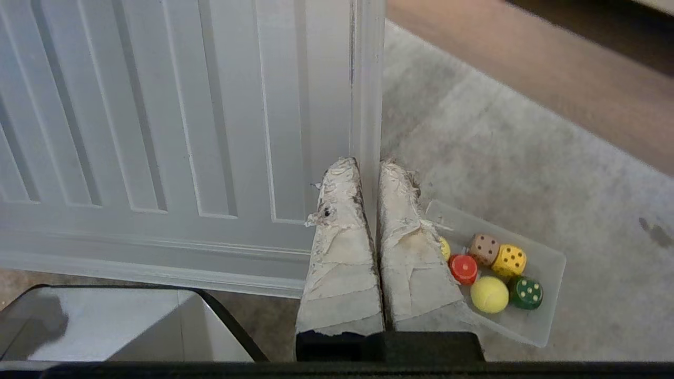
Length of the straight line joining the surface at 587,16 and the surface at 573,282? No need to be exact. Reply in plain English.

Around 85 centimetres, point to point.

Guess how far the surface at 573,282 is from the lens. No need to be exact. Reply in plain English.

That's 68 centimetres.

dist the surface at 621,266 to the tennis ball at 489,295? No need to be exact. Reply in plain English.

roughly 31 centimetres

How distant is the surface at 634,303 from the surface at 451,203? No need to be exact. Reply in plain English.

It's about 39 centimetres.

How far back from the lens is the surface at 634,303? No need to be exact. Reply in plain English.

Estimated at 66 centimetres.

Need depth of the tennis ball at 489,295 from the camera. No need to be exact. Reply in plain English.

62 centimetres from the camera.

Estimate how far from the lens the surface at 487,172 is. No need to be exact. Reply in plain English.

The surface at 487,172 sits about 79 centimetres away.

